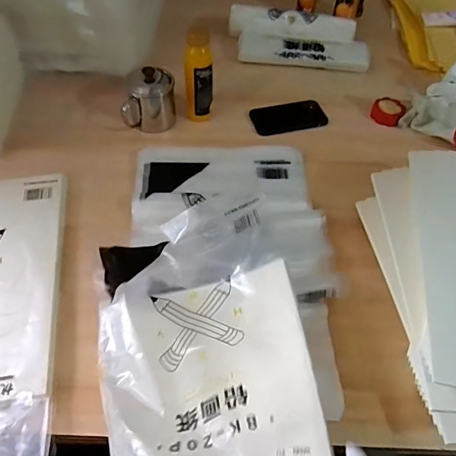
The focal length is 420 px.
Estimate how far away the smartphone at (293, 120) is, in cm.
84.7
